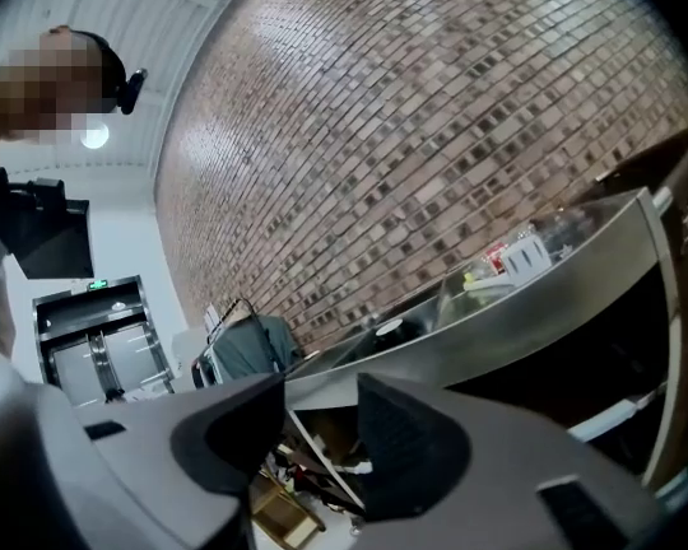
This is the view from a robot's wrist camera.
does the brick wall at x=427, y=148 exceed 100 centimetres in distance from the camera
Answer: No
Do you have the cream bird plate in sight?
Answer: No
